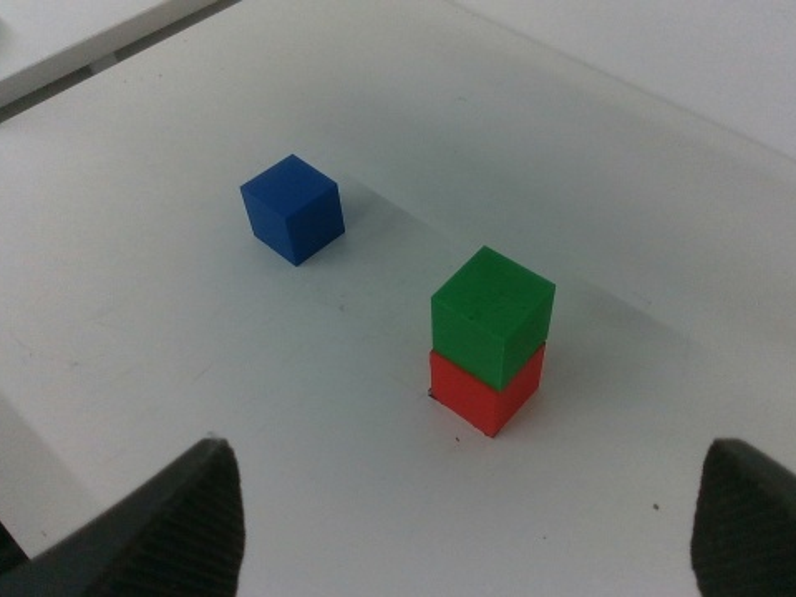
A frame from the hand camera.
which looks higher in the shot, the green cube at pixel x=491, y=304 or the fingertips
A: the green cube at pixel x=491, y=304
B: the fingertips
A
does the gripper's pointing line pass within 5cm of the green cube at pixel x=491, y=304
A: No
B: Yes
A
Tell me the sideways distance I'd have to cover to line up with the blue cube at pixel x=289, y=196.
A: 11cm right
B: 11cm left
B
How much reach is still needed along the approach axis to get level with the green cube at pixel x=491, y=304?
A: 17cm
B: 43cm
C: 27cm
C
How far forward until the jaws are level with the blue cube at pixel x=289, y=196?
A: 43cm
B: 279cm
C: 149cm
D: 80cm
A
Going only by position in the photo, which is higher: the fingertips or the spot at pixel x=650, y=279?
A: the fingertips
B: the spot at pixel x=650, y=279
B
